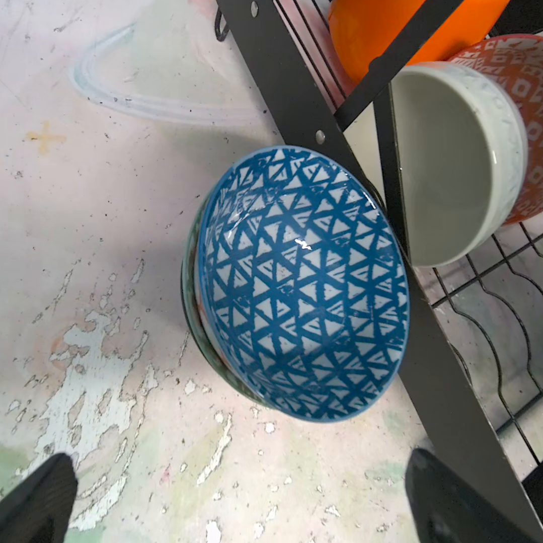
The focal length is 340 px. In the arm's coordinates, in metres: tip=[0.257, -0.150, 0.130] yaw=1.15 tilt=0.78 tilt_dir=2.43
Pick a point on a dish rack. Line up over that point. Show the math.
Dish rack: at (536, 373)
Where the gripper would land: (177, 414)
Error right in the image: about 0.293 m
Error up in the image: about 0.021 m
Image right, in the arm's axes = (cos(yaw), sin(yaw)) = (cos(1.15), sin(1.15)) = (0.408, 0.913)
Image up, in the arm's axes = (-sin(yaw), cos(yaw)) = (-0.913, 0.408)
Move = error right * image right + error up * image up = 0.293 * (0.408, 0.913) + 0.021 * (-0.913, 0.408) = (0.100, 0.276) m
Goal = tip + move = (0.257, -0.150) + (0.100, 0.276) = (0.357, 0.126) m
Distance to move = sqrt(0.100^2 + 0.276^2) = 0.294 m
Lined up before the move (within 0.02 m)? 0.294 >= 0.02, so no
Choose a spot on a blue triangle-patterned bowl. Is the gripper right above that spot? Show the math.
Blue triangle-patterned bowl: at (301, 274)
Where the gripper would land: (177, 414)
Error right in the image: about 0.063 m
Error up in the image: about 0.074 m
Image right, in the arm's axes = (cos(yaw), sin(yaw)) = (cos(1.15), sin(1.15)) = (0.408, 0.913)
Image up, in the arm's axes = (-sin(yaw), cos(yaw)) = (-0.913, 0.408)
Move = error right * image right + error up * image up = 0.063 * (0.408, 0.913) + 0.074 * (-0.913, 0.408) = (-0.042, 0.088) m
Goal = tip + move = (0.257, -0.150) + (-0.042, 0.088) = (0.215, -0.062) m
Distance to move = sqrt((-0.042)^2 + 0.088^2) = 0.098 m
Lined up (within 0.02 m)? 0.098 >= 0.02, so no
